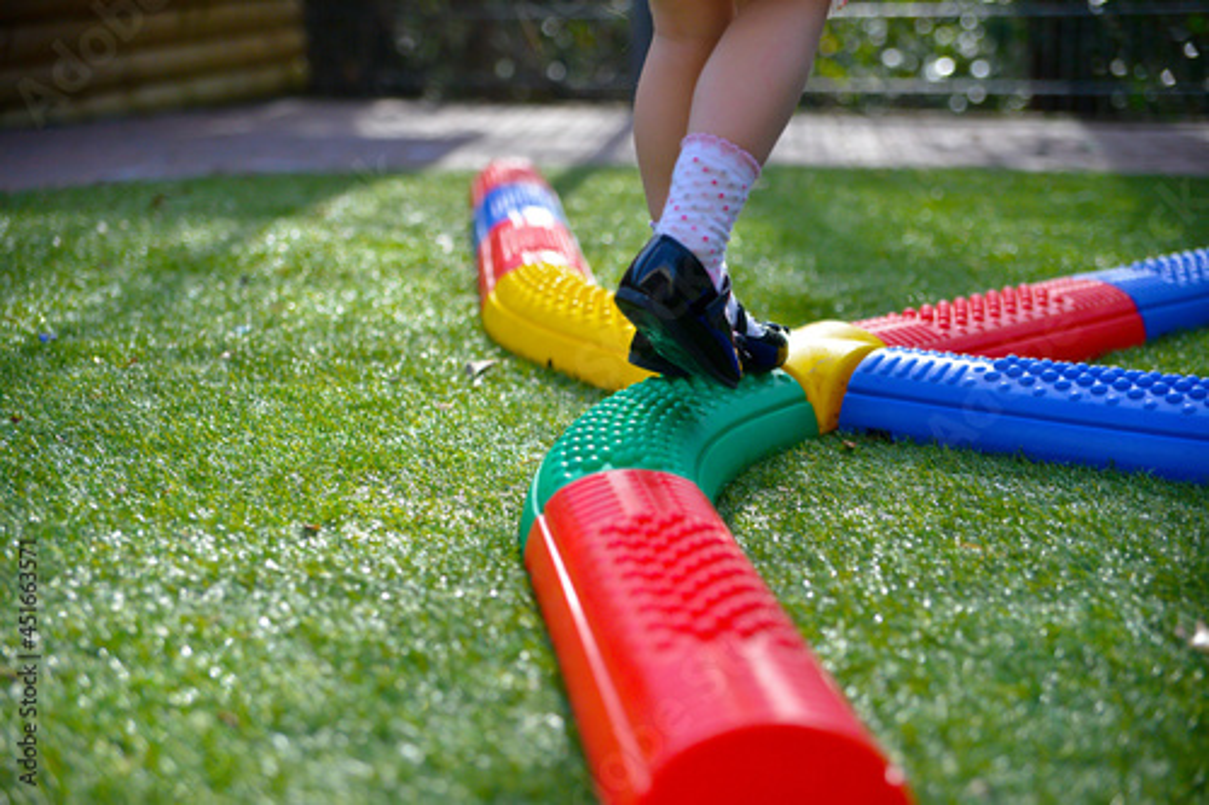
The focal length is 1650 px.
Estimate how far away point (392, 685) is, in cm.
117.4
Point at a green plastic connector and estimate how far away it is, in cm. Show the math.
Location: (678, 433)
Opposite edges: (538, 470), (808, 402)
Size in the image = sqrt((808 - 538)^2 + (470 - 402)^2) = 278 px
Actual size ≈ 25.0 cm
Distance = focal length * actual size / size in the image = 1650 * 25.0 / 278 = 148.4 cm
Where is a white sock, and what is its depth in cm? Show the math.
Location: (707, 199)
Opposite edges: (714, 136), (714, 286)
Size in the image = 286 - 136 = 150 px
Actual size ≈ 12.6 cm
Distance = focal length * actual size / size in the image = 1650 * 12.6 / 150 = 138.6 cm
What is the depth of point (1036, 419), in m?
1.523
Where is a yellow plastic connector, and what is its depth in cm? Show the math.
Location: (562, 325)
Opposite edges: (496, 286), (649, 375)
Size in the image = sqrt((649 - 496)^2 + (375 - 286)^2) = 177 px
Actual size ≈ 19.4 cm
Distance = focal length * actual size / size in the image = 1650 * 19.4 / 177 = 180.8 cm
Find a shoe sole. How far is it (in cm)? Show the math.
Location: (673, 337)
Opposite edges: (617, 291), (733, 387)
Size in the image = sqrt((733 - 617)^2 + (387 - 291)^2) = 151 px
Actual size ≈ 12.9 cm
Distance = focal length * actual size / size in the image = 1650 * 12.9 / 151 = 141.0 cm
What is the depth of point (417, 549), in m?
1.353
